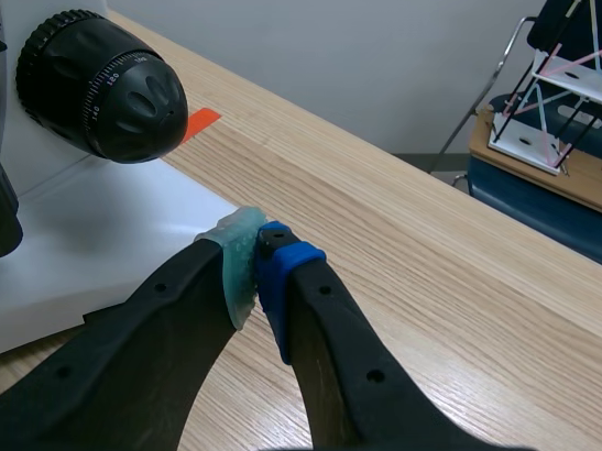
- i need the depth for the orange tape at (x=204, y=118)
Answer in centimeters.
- 38.6 cm
